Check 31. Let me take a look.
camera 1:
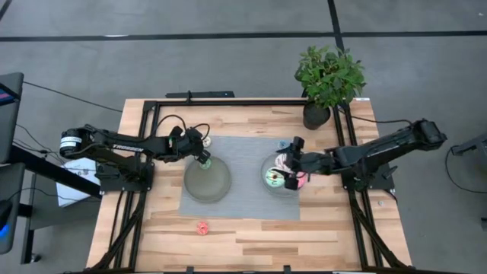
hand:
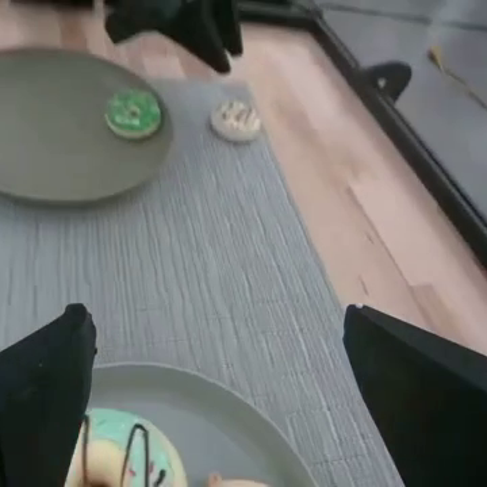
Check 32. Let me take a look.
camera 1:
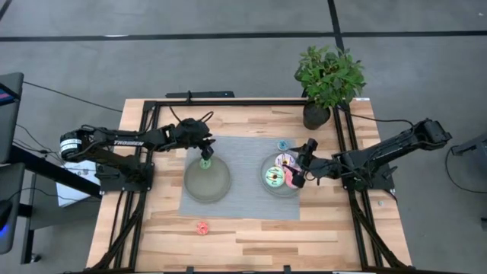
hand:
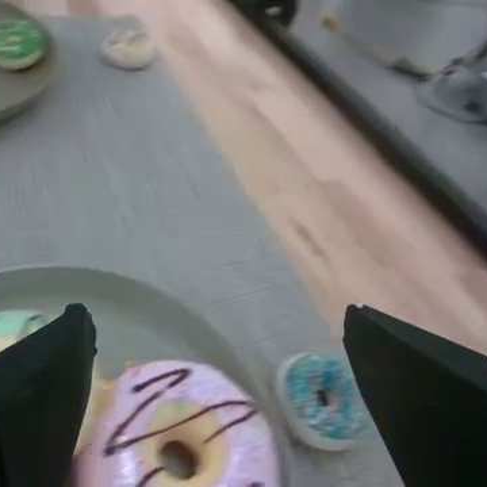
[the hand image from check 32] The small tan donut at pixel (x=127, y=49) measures 4.8 cm across.
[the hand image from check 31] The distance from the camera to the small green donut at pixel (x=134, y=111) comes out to 38.7 cm.
